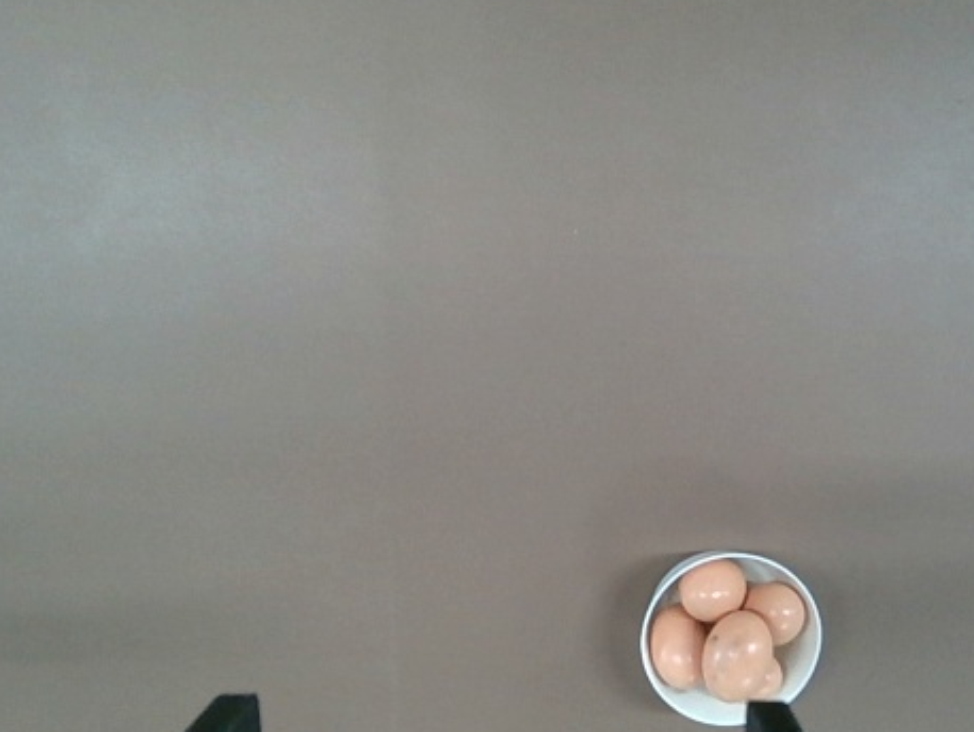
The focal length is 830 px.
[request] In the camera image, which side of the tan-orange egg located at x=736, y=658, left or right, is the one nearer the gripper?
[reply] Left.
[request] If the goal is to get the bowl located at x=798, y=658 nearer the photo's vertical midline, should I tap its left or right side?
[reply] Right.
[request] Which half of the photo could you skip when looking for the tan-orange egg located at x=736, y=658, right or left?
[reply] Left.
[request] If the camera turned away from the bowl located at x=798, y=658 by mistake, from which edge of the view would the bowl located at x=798, y=658 leave, left or right?
[reply] Right.
